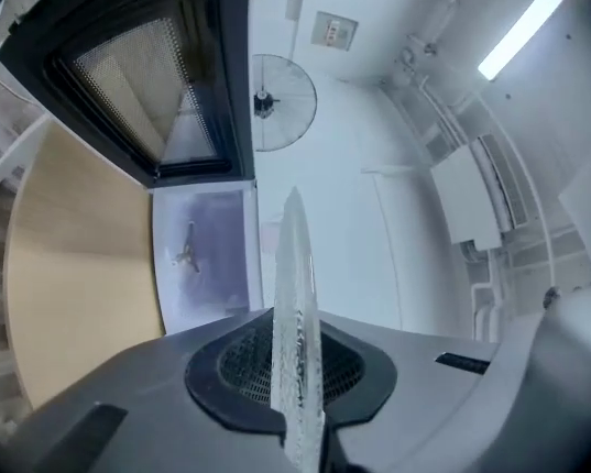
Seen from the camera, which is farther off, the spot at (351, 227) or the spot at (371, 164)?
spot at (371, 164)
Quick one: the spot at (365, 186) nearer the lens than the spot at (363, 298)? Reply YES or NO.
NO
Would you say the spot at (249, 178) is behind the spot at (349, 174), depth-wise, from the camera's view? Reply YES or NO.
NO
Distance of the spot at (265, 90) from the lens? [m] Digits only.
0.98
Using depth, how far is the spot at (249, 178) from the spot at (265, 90)? [m] Digits only.
1.19
The spot at (365, 186) is how far from the spot at (363, 298)? [m] Digits only.
1.07
